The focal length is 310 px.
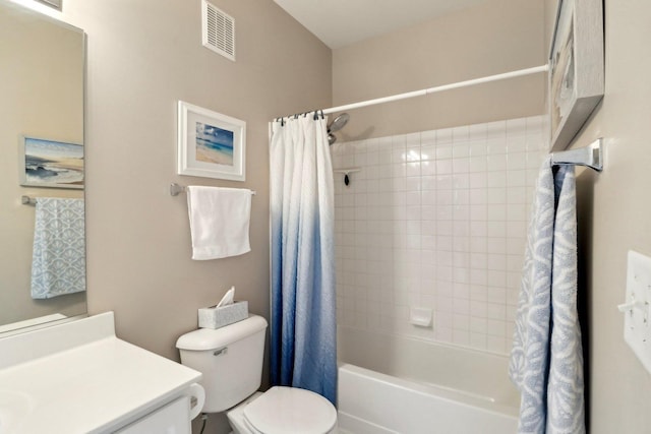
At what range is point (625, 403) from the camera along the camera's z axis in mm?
468

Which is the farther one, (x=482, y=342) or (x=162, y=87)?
(x=482, y=342)

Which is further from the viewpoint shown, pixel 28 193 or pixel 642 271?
pixel 28 193

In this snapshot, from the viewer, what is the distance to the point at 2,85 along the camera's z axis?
0.97 metres

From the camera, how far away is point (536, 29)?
75.8 inches

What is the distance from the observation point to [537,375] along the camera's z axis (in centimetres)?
75

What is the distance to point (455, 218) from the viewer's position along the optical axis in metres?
2.12

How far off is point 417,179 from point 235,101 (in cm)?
131

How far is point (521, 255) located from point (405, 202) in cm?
79

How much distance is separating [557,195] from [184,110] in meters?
1.47

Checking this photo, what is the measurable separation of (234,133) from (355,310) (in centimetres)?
161

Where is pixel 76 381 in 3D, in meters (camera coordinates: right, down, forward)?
(-0.72, 0.48, 0.91)

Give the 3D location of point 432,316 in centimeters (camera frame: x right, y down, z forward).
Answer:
(75, 70, 219)

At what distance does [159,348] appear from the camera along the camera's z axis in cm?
137

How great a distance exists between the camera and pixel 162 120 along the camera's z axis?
4.56ft

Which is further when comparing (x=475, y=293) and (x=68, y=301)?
(x=475, y=293)

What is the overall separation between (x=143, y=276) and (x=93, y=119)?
645 millimetres

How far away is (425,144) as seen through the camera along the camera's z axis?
7.26 ft

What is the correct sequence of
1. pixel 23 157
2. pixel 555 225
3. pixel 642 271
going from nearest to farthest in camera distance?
pixel 642 271 → pixel 555 225 → pixel 23 157

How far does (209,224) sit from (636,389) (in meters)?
1.50

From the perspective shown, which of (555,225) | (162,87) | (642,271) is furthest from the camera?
(162,87)

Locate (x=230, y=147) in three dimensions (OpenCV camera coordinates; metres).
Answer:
(-0.52, -0.38, 1.70)

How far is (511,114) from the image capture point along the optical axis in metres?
1.99
